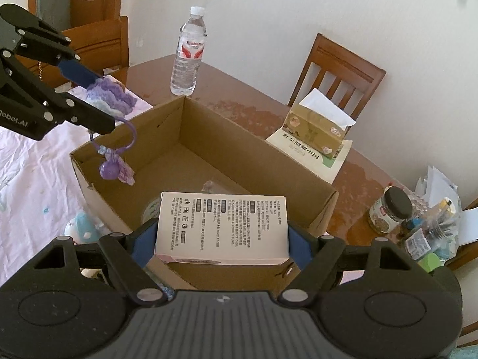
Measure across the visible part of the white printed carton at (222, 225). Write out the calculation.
Physical size ≈ 4.0 cm
Endpoints: (221, 265), (224, 194)
Size in the image = √((224 - 221)² + (265 - 194)²) = 71 px
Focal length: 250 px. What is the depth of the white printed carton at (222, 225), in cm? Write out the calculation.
Distance = focal length · physical size / size in the image = 250 · 4.0 / 71 = 14.1 cm
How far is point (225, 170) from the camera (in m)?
0.421
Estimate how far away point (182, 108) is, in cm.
40.6
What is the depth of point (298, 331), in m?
0.043
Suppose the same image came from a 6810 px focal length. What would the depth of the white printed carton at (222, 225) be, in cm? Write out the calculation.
Distance = focal length · physical size / size in the image = 6810 · 4.0 / 71 = 383.7 cm
